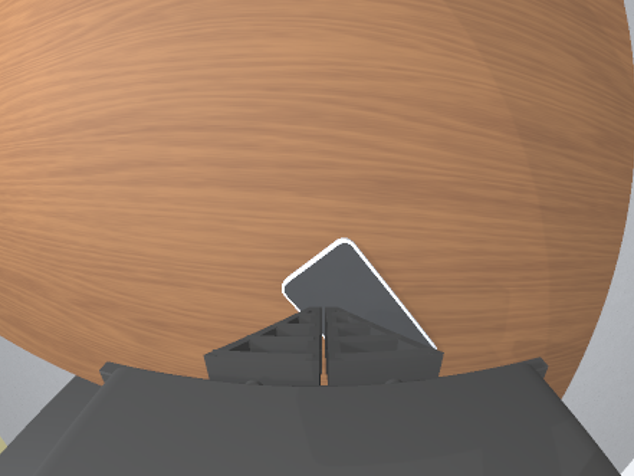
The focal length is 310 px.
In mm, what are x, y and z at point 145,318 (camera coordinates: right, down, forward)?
(-164, 79, 261)

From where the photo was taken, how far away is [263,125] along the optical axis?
0.21 m

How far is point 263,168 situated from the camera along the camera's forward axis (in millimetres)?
221

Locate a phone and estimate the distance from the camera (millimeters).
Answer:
[351, 291], 234 millimeters

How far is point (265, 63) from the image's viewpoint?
200mm

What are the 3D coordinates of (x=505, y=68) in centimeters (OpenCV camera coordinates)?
(15.2, -13.5, 19.0)

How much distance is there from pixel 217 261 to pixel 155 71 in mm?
166

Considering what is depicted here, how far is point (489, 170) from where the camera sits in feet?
0.70

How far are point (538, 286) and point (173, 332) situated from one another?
0.35m

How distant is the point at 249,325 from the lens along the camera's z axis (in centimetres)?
25.6

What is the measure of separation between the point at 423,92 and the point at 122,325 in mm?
346

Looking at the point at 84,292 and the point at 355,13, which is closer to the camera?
the point at 355,13

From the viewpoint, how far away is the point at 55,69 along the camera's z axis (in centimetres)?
19.9

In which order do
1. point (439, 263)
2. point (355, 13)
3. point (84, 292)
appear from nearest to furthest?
point (355, 13), point (439, 263), point (84, 292)

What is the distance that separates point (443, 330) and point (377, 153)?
0.534ft

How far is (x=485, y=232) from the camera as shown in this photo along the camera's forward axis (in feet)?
0.74

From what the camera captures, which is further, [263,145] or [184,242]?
[184,242]

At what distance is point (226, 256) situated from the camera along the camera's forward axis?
0.24 m
